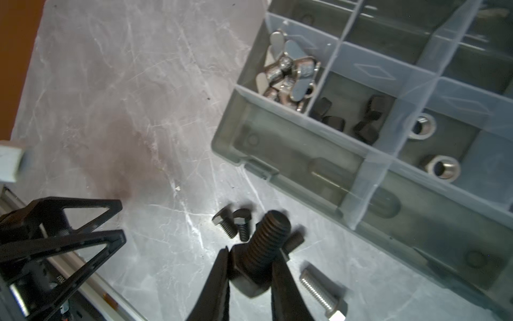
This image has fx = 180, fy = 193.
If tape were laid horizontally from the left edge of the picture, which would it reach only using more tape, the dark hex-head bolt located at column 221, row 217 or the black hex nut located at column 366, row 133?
The black hex nut
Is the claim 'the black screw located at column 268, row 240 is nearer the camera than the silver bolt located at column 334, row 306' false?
No
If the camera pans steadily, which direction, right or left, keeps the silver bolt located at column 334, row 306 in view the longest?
Right
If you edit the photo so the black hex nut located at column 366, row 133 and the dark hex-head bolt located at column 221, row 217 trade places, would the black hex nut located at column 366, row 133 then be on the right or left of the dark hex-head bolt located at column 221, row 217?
Left
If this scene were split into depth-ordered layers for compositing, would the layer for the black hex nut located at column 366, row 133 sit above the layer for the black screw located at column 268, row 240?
No
